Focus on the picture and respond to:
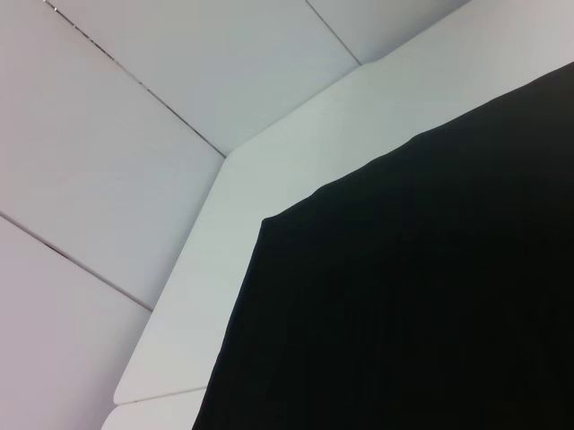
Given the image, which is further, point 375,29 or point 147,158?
point 147,158

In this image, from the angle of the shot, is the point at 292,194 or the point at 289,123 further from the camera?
the point at 289,123

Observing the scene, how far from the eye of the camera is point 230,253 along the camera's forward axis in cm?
86.1

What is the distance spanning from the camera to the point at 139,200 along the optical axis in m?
1.011

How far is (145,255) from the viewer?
98.8 cm

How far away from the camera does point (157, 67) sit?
1.040 m

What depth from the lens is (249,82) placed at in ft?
3.341

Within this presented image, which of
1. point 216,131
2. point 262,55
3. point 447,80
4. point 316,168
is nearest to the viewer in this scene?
point 447,80

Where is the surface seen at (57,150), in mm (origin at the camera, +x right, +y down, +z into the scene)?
(-398, -111, 929)

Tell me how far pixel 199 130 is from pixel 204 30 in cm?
23.3

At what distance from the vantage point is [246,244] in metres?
0.834

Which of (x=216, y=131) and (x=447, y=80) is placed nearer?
(x=447, y=80)

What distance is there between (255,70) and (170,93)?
19.4 centimetres

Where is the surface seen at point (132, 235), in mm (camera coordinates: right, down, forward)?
(-288, 34, 981)

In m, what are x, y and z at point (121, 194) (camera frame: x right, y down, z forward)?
(-0.310, -0.039, 0.989)

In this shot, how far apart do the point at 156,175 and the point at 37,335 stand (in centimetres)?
36.5

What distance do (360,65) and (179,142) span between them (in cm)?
40.4

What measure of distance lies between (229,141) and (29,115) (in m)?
0.383

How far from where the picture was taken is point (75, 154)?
95.0 cm

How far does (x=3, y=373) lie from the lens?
0.776 metres

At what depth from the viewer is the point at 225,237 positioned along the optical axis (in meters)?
0.909

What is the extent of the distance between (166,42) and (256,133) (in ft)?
0.796

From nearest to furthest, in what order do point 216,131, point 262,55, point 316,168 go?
point 316,168 < point 262,55 < point 216,131
